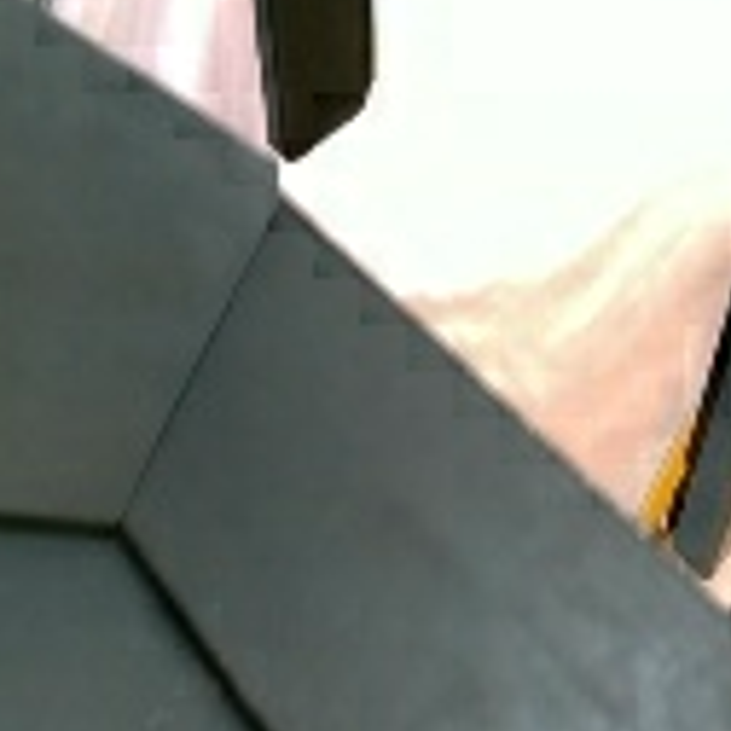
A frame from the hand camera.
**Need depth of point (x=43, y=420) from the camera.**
0.463 m

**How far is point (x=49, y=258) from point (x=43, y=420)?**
0.064 m

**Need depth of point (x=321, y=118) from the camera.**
0.150 m

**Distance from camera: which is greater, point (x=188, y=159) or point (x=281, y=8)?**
point (x=188, y=159)

